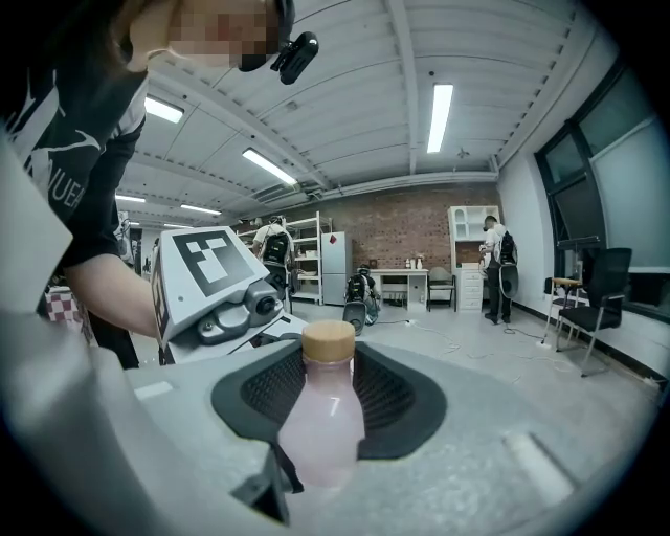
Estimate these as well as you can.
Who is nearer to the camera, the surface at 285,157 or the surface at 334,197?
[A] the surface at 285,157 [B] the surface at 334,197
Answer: [A] the surface at 285,157
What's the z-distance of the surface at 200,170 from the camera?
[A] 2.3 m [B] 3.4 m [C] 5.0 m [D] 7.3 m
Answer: [A] 2.3 m
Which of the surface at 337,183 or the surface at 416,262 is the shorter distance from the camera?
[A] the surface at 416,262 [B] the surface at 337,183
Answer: [A] the surface at 416,262
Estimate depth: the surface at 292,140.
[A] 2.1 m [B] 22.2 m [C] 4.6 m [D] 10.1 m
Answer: [A] 2.1 m
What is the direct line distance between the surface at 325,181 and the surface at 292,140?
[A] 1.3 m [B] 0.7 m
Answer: [A] 1.3 m
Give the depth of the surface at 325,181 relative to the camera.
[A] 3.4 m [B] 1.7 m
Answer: [A] 3.4 m
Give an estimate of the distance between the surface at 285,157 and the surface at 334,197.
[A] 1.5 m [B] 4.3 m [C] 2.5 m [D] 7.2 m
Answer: [A] 1.5 m
